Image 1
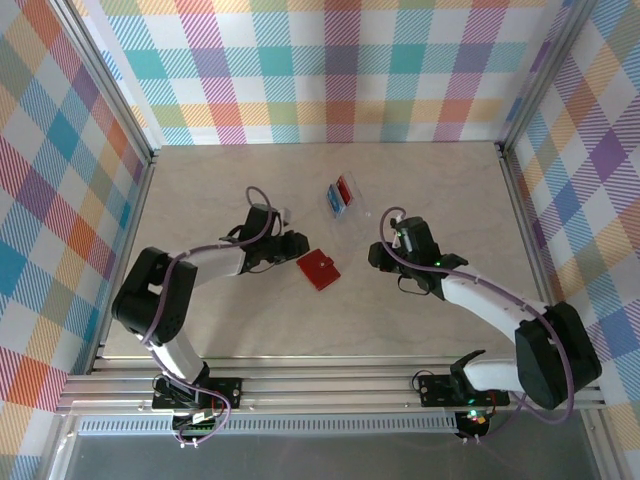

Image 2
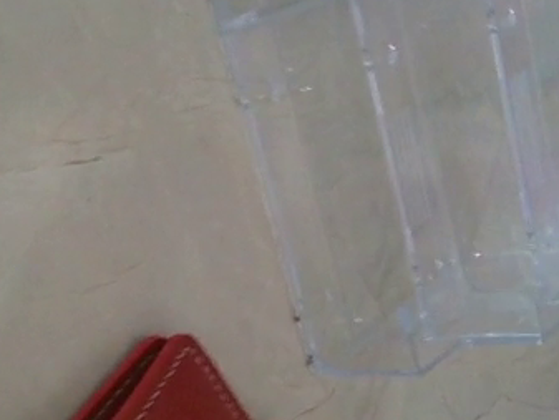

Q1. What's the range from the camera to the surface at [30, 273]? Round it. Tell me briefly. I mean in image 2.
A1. 13 cm, roughly.

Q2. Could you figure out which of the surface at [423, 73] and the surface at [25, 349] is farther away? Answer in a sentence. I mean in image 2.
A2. The surface at [423, 73] is the more distant one.

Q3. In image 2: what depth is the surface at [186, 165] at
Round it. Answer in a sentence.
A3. It's 16 cm away.

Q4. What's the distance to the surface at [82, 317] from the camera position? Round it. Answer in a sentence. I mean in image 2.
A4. It's about 13 cm away.

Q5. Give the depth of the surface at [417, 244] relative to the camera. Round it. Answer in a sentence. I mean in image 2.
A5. The camera is 23 cm from the surface at [417, 244].

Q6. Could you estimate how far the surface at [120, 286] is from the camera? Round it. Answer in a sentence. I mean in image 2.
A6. The depth is 14 cm.

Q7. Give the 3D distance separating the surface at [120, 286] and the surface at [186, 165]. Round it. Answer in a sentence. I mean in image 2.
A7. I'd say 4 cm.

